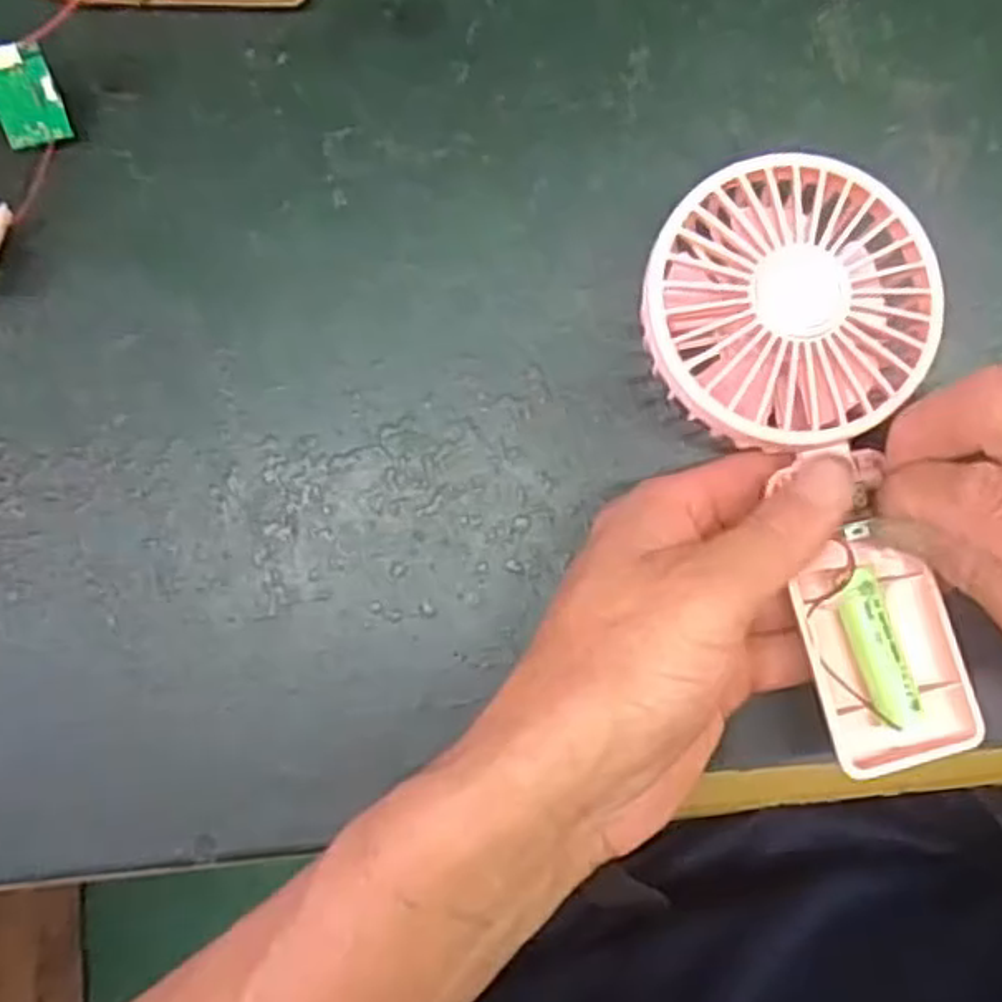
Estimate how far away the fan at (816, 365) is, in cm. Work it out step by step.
Endpoints: (739, 160), (939, 761)
Physical size ≈ 19.1 cm
Size in pixels = √((939 − 739)² + (761 − 160)²) = 633 px
Focal length ≈ 980 px
Depth = focal length × physical size ÷ size in pixels = 980 × 19.1 ÷ 633 = 29.6 cm
